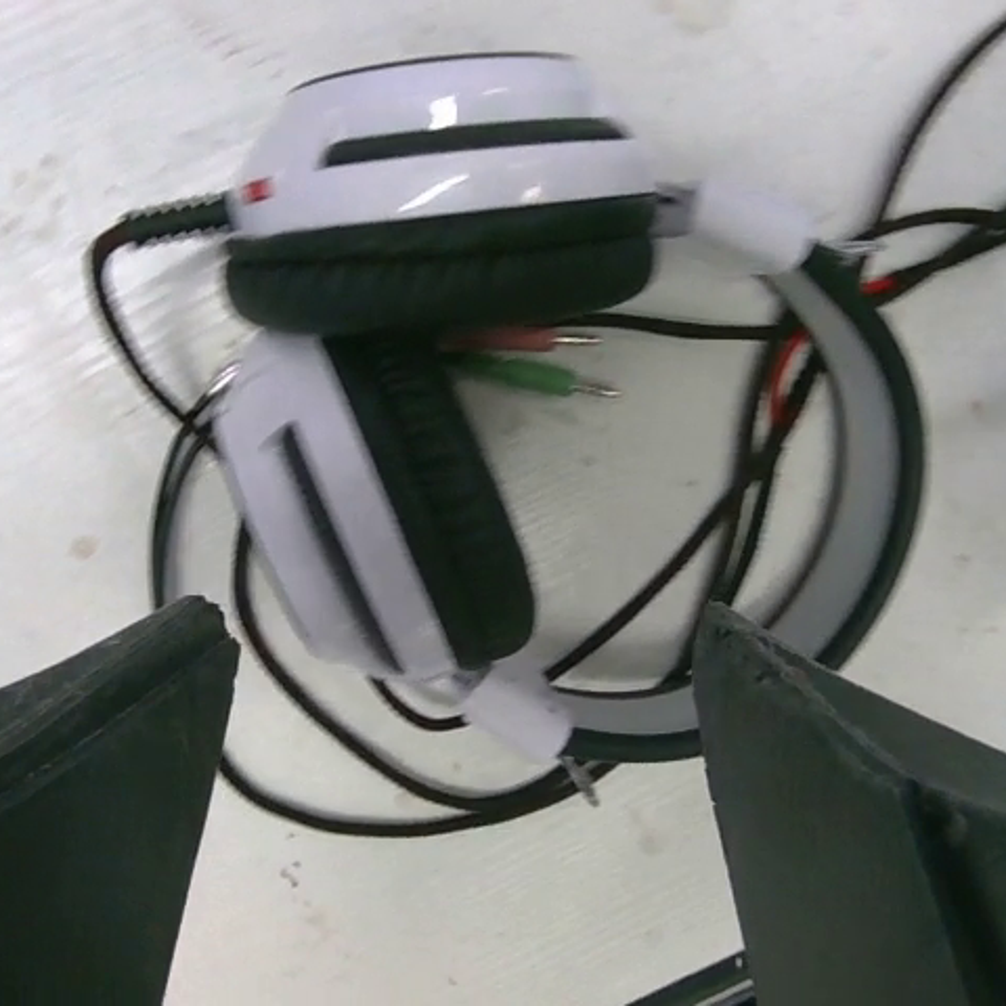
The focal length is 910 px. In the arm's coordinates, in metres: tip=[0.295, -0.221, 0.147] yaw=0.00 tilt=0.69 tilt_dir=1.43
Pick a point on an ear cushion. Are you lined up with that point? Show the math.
Ear cushion: at (420, 439)
Going straight down, the gripper lands at: (441, 561)
Error right in the image ≈ -0.004 m
Error up in the image ≈ 0.024 m
Image right, in the arm's axes = (cos(yaw), sin(yaw)) = (cos(0.00), sin(0.00)) = (1.000, 0.000)
Image up, in the arm's axes = (-sin(yaw), cos(yaw)) = (0.000, 1.000)
Move = error right × image right + error up × image up = -0.004 × (1.000, 0.000) + 0.024 × (0.000, 1.000) = (-0.004, 0.024) m
New position = tip + move = (0.295, -0.221) + (-0.004, 0.024) = (0.291, -0.197) m
Length of the move = √((-0.004)² + 0.024²) = 0.024 m
Lined up (within 0.02 m)? 0.024 ≥ 0.02, so no
